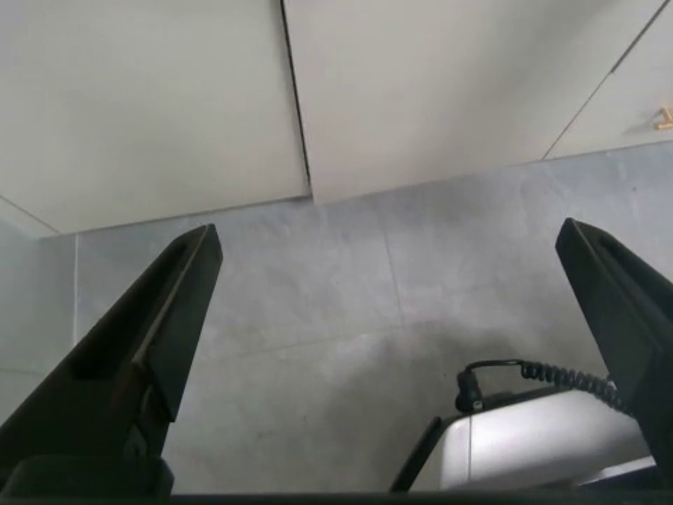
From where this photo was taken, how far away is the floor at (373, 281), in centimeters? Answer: 77.6 centimeters.
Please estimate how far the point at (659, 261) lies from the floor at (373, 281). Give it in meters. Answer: They're about 0.519 meters apart.
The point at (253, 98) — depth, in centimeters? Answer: Somewhere near 47.6 centimeters.
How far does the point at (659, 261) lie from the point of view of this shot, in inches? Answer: Roughly 31.0 inches.
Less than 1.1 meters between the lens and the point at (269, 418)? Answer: Yes.
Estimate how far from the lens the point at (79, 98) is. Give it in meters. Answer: Somewhere near 0.431 meters.
